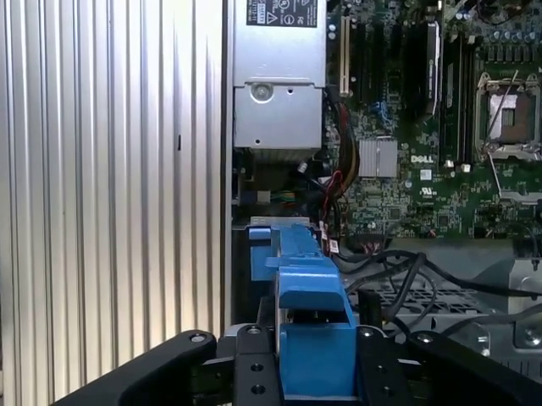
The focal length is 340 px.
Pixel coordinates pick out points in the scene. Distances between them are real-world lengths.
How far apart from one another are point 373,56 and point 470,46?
0.360 ft

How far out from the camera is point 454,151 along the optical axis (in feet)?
1.209

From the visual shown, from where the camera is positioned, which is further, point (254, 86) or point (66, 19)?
point (66, 19)

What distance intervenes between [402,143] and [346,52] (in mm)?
123

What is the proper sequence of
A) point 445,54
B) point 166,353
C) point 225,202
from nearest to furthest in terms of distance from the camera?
point 166,353 < point 225,202 < point 445,54

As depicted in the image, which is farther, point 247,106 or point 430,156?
point 430,156

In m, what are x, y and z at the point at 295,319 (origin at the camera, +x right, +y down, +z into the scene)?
(0.008, 0.037, 0.110)

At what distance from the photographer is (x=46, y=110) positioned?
1.283 ft

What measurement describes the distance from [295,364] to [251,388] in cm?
2.1

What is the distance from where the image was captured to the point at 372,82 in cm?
38.6

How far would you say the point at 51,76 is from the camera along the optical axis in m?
0.387

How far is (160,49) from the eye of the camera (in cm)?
39.3

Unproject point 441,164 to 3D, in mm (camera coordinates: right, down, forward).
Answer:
(201, -51, 391)

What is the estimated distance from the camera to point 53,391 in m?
0.394

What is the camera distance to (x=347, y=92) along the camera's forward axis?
14.87 inches

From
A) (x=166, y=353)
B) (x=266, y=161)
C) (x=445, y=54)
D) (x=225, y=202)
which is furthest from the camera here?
(x=445, y=54)

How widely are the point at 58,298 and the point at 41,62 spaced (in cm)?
27.7

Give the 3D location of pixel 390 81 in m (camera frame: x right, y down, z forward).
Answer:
(0.140, -0.147, 0.387)

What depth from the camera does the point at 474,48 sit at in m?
0.382

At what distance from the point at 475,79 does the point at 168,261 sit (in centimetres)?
42.0

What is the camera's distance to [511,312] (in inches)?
12.51

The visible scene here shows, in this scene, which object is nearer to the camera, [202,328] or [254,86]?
[254,86]

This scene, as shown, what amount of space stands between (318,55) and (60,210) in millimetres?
340
